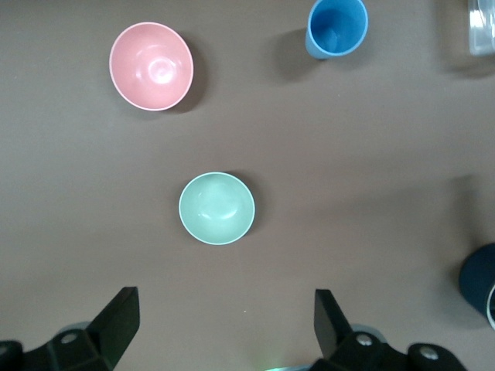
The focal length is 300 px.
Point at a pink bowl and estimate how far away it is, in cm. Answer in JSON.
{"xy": [151, 69], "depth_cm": 51.9}
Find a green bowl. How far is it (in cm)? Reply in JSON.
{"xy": [215, 202], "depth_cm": 58.4}
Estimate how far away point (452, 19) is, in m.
0.508
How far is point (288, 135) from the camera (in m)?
0.556
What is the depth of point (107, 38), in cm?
52.1
